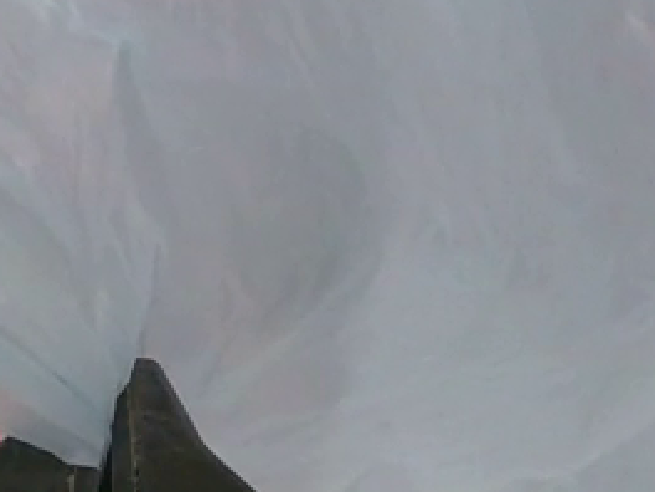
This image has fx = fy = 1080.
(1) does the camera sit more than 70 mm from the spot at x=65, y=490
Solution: yes
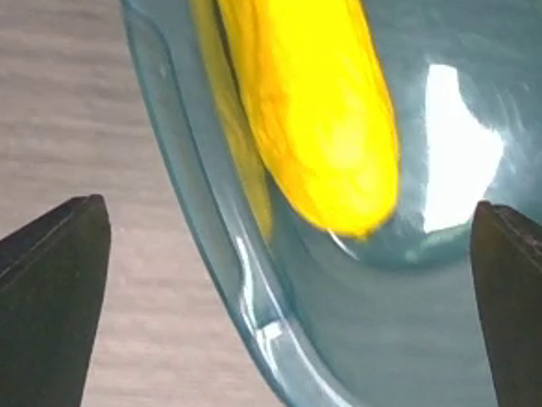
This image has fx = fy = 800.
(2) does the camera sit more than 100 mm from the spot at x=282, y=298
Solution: yes
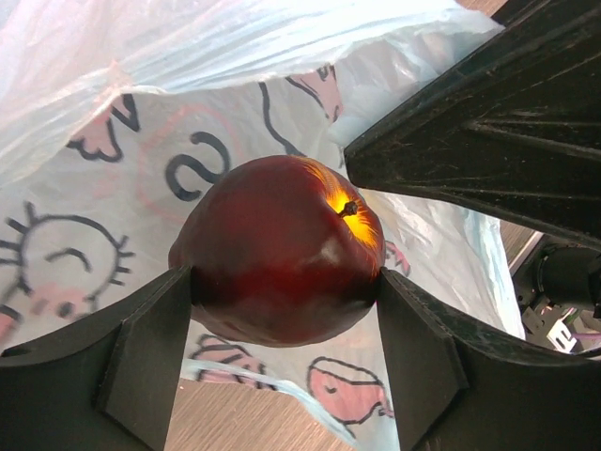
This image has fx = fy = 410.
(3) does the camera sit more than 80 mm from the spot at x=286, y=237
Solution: yes
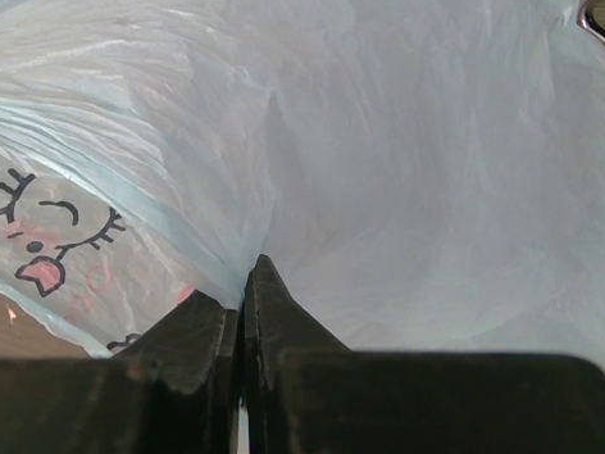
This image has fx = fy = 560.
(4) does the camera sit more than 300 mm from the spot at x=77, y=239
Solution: no
